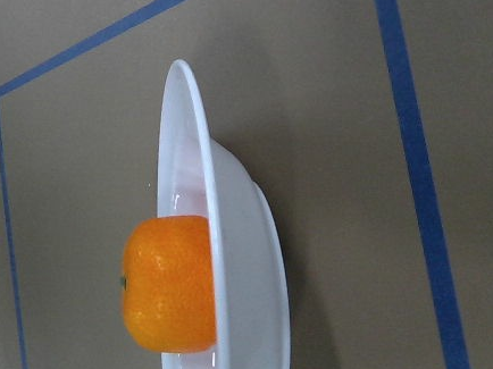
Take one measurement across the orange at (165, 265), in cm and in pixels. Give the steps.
Actual size ~ 5.5 cm
Edges: (163, 218), (171, 350)
Size in the image = sqrt((171 - 163)**2 + (350 - 218)**2) = 132 px
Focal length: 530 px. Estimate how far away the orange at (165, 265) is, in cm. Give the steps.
Depth = focal length * actual size / size in the image = 530 * 5.5 / 132 = 22.1 cm
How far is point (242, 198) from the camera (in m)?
0.200
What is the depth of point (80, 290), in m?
0.427
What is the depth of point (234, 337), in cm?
16.5
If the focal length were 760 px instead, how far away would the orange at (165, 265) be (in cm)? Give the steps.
Depth = focal length * actual size / size in the image = 760 * 5.5 / 132 = 31.7 cm
